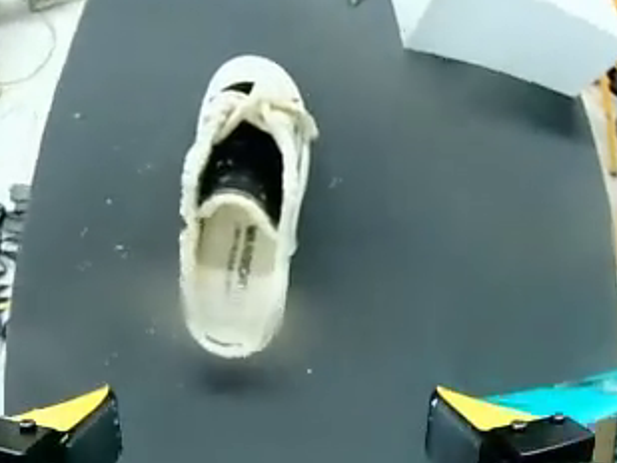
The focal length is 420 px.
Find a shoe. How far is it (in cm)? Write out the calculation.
Location: (238, 206)
Edges: (181, 196), (301, 217)
Size in pixels = sqrt((301 - 181)^2 + (217 - 196)^2) = 122 px
Actual size ≈ 8.4 cm
Distance from the camera = focal length * actual size / size in pixels = 420 * 8.4 / 122 = 28.9 cm
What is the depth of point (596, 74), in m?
0.41
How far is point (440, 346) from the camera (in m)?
0.36
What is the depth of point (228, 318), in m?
0.31
